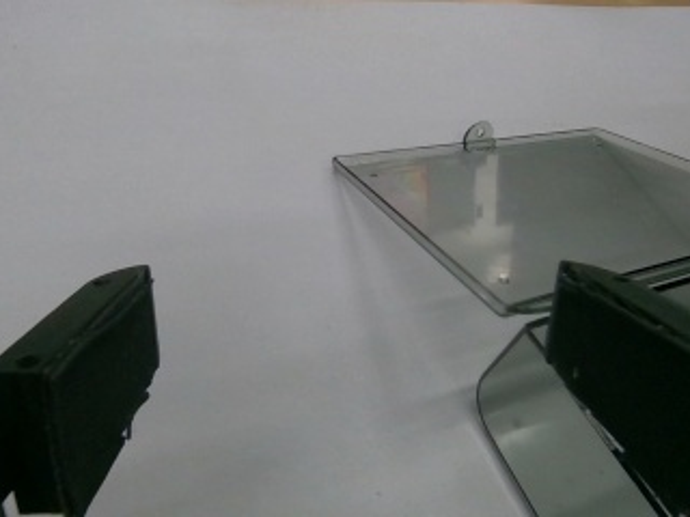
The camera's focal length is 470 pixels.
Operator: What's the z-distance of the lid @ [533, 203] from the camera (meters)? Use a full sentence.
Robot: The depth of the lid @ [533, 203] is 0.248 m.
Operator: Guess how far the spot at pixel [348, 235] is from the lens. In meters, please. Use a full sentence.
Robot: The range from the camera to the spot at pixel [348, 235] is 0.206 m.
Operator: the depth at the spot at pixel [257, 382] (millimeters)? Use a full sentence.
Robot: The estimated depth of the spot at pixel [257, 382] from the camera is 154 mm.
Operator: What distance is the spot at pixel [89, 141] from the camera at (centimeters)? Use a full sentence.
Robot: In this image, the depth of the spot at pixel [89, 141] is roughly 21.1 cm.
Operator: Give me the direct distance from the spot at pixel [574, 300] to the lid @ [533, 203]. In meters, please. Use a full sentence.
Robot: The direct distance between the spot at pixel [574, 300] and the lid @ [533, 203] works out to 0.181 m.
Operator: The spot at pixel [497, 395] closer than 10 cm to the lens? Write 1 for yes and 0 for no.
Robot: 0
